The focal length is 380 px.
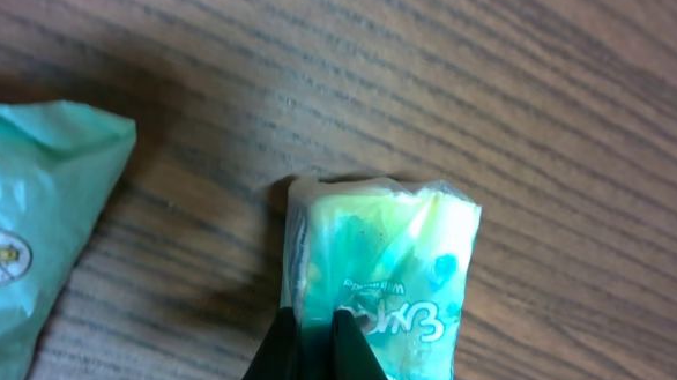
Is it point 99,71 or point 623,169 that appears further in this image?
point 623,169

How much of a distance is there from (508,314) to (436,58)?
0.095 meters

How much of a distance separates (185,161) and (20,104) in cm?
3.7

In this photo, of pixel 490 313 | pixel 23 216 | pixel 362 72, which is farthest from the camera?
pixel 490 313

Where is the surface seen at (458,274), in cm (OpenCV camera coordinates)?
(3.3, 2.3, 10.4)

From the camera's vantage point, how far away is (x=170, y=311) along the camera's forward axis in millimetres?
98

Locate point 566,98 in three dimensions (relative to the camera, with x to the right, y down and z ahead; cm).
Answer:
(8.0, -3.2, 13.3)

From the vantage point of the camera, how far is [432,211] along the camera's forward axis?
0.101 metres

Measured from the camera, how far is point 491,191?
0.128m

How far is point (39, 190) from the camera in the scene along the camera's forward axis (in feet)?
0.203

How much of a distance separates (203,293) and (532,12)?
0.134 m

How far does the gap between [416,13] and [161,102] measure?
75 mm

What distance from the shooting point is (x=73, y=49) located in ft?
0.272

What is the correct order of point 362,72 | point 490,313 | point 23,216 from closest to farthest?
1. point 23,216
2. point 362,72
3. point 490,313

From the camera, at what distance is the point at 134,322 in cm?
9.6

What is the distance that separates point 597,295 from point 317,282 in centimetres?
13.0

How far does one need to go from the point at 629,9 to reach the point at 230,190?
0.501 ft

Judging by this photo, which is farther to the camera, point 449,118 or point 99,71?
point 449,118

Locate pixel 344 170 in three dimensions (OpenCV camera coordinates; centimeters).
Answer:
(0.2, -0.6, 10.9)

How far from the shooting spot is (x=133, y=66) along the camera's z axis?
87 millimetres

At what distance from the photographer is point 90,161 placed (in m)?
0.066

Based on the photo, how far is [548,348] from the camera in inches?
5.81

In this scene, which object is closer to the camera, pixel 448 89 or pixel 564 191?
pixel 448 89
